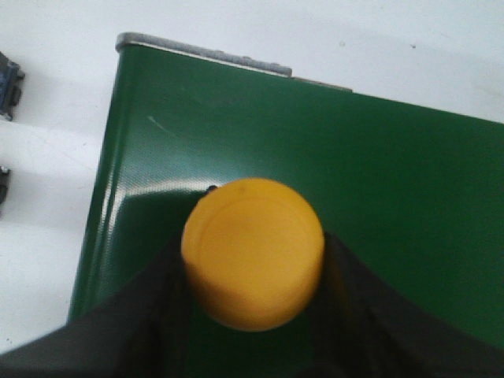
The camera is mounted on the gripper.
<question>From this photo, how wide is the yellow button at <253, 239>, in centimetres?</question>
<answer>4.0</answer>
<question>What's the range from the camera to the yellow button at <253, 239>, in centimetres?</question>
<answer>10.8</answer>
